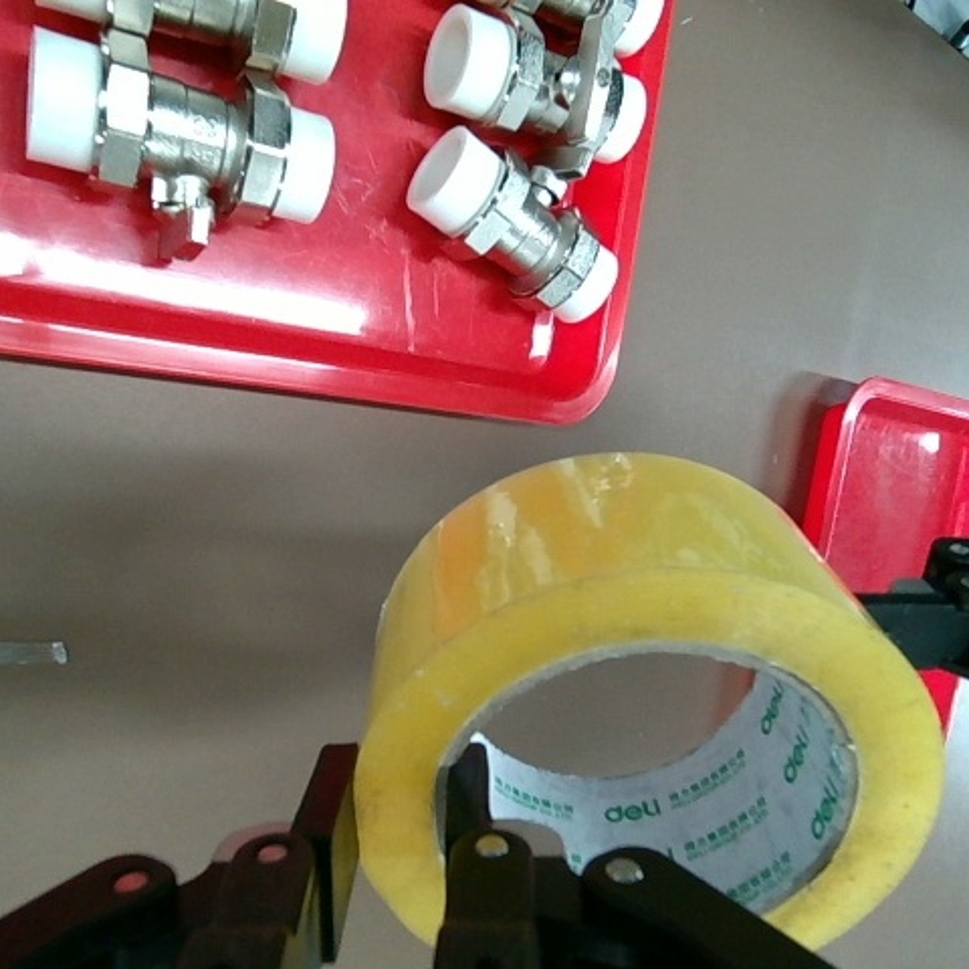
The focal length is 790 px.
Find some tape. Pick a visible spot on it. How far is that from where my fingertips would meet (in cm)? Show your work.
Where the fingertips would meet: at (403, 789), depth ≈ 16.4 cm
Tape: at (578, 564), depth ≈ 12.8 cm
Ahead = object depth − fingertip depth = 12.8 − 16.4 = -3.6 cm
Right of the fingertips ≈ 3.1 cm
Down from the fingertips ≈ -5.1 cm
Total distance = √(ahead² + right² + down²) = √((-3.6)² + 3.1² + (-5.1)²) = 7.0 cm
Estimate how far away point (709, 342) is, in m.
0.492
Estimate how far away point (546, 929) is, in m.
0.106
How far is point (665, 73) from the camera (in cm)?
43.4
